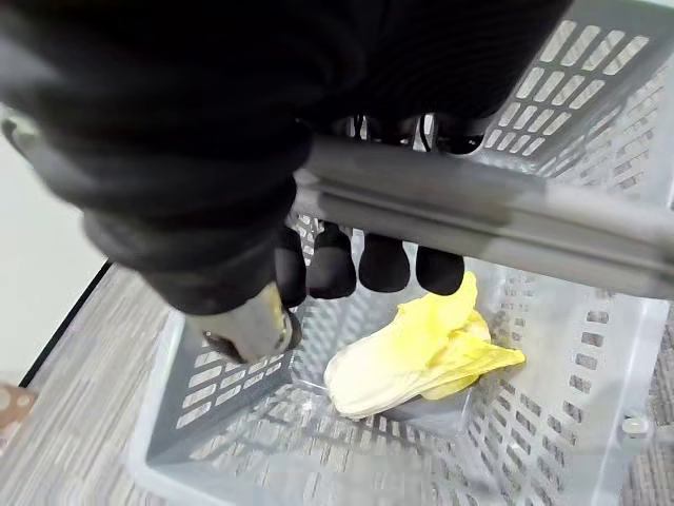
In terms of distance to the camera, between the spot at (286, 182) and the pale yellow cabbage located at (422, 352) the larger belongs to the pale yellow cabbage located at (422, 352).
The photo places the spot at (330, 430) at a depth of 28 centimetres.
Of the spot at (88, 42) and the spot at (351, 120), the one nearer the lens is the spot at (88, 42).
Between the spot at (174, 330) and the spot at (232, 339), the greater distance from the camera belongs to the spot at (174, 330).
